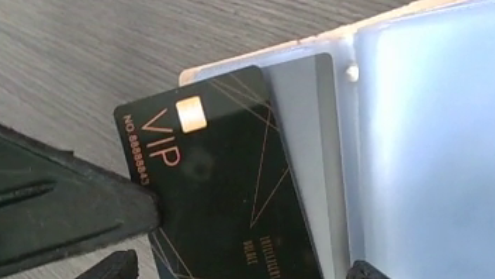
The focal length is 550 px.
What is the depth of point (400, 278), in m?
0.17
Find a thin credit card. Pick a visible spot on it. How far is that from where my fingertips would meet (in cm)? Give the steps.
Where the fingertips would meet: pixel (237, 271), depth: about 14.9 cm
Thin credit card: pixel (232, 241), depth: about 18.5 cm
Ahead = object depth - fingertip depth = 18.5 - 14.9 = 3.6 cm
Right of the fingertips: about -0.2 cm
Down from the fingertips: about -0.6 cm
Total distance = sqrt(ahead^2 + right^2 + down^2) = sqrt(3.6^2 + (-0.2)^2 + (-0.6)^2) = 3.7 cm
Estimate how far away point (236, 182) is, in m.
0.19
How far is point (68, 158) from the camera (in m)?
0.18
